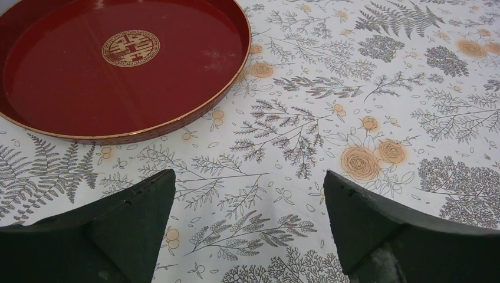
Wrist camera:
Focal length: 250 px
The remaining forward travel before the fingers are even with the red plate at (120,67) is 7.2 in.
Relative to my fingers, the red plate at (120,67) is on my left.
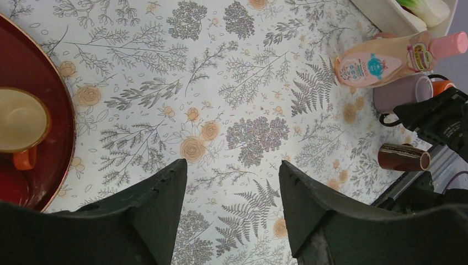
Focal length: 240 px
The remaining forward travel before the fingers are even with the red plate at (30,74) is 6.0 in.
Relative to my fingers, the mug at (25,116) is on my left.
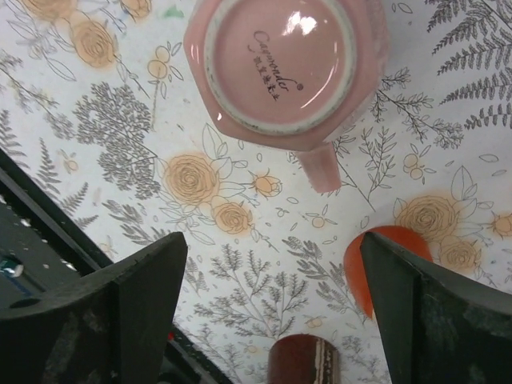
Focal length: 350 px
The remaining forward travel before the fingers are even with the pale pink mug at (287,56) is 0.8 in.
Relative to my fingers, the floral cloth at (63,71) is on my left.
